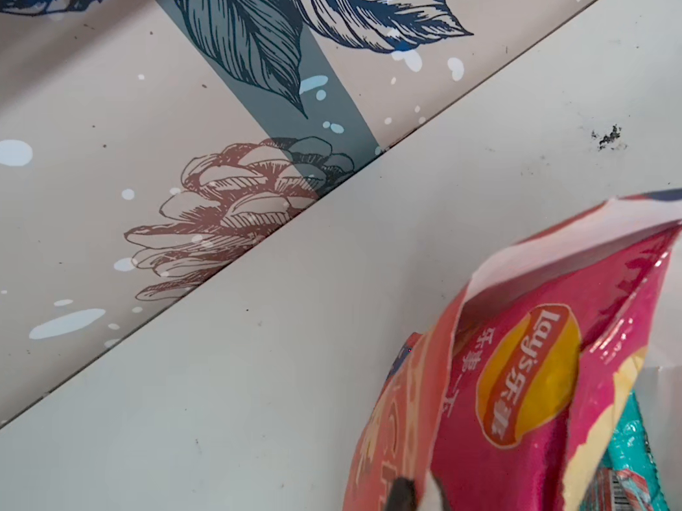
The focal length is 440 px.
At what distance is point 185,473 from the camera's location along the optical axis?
0.438 metres

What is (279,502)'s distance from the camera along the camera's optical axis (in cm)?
39.0

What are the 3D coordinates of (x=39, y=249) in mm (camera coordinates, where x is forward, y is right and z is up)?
(437, -259, 5)

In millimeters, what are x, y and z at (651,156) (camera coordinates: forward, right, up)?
(355, 283, 85)

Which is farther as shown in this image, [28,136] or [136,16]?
[28,136]

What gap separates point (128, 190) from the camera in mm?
428

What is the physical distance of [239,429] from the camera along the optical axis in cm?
43.1

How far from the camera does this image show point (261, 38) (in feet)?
1.223

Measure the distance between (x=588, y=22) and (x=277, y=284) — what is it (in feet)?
1.401

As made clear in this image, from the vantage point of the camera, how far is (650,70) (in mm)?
385

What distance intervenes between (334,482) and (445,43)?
0.402m

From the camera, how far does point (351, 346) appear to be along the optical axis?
41.4 cm

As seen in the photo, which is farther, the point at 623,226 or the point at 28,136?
the point at 28,136

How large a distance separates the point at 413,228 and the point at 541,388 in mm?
326

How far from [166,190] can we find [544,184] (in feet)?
1.168

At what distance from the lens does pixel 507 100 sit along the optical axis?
1.448 feet

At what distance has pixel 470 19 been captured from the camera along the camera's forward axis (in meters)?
0.427

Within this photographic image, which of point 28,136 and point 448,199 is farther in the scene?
point 448,199

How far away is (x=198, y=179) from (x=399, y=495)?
0.402 metres

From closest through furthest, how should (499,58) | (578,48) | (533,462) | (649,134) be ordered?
(533,462) < (649,134) < (578,48) < (499,58)

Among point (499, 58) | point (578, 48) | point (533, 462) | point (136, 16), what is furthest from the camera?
point (499, 58)

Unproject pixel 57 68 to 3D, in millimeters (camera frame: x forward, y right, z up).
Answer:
(341, -192, 122)

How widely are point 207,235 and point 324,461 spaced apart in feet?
0.818
